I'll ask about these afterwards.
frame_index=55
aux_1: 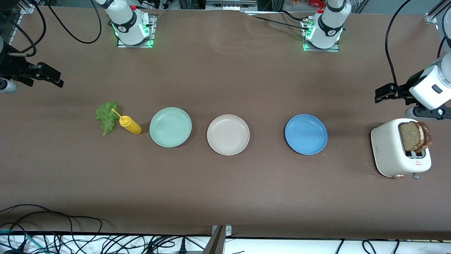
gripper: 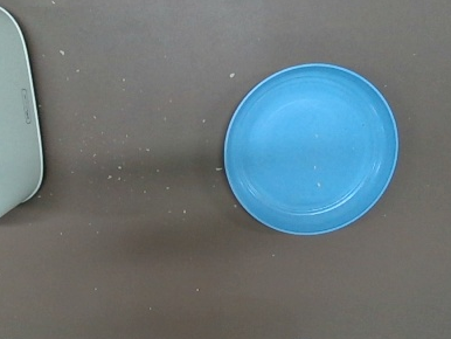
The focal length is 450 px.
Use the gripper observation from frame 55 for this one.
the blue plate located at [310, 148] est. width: 20.1 cm
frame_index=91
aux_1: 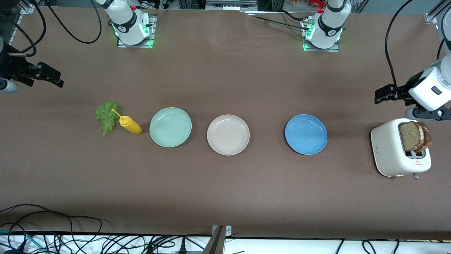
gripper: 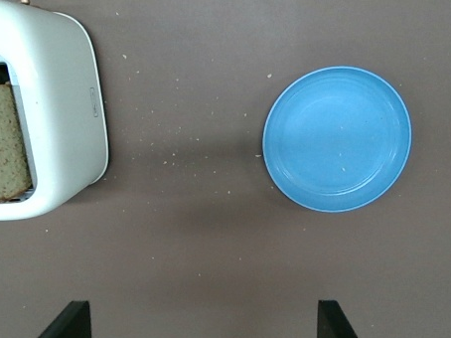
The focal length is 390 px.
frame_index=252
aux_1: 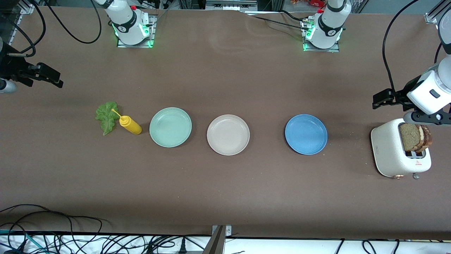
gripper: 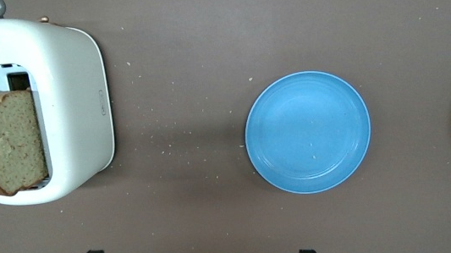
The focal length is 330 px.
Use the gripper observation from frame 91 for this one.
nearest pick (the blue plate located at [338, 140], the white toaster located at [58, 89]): the white toaster
